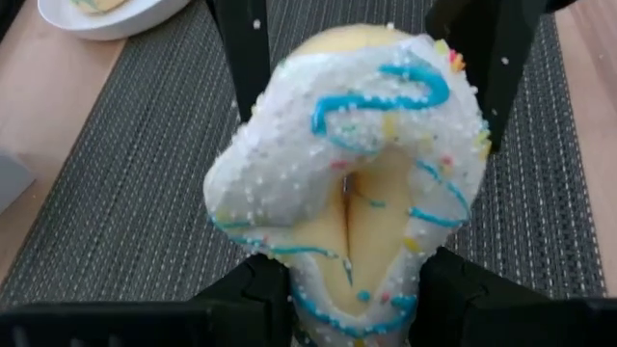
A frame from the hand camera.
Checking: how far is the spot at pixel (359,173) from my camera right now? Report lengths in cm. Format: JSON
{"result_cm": 7.8}
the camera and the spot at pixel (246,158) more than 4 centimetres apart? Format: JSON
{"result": true}
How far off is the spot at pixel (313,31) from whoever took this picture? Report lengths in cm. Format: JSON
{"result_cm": 25.5}
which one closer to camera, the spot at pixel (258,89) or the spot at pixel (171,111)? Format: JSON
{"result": "spot at pixel (258,89)"}
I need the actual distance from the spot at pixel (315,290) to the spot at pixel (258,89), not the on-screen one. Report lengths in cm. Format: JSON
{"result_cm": 4.9}
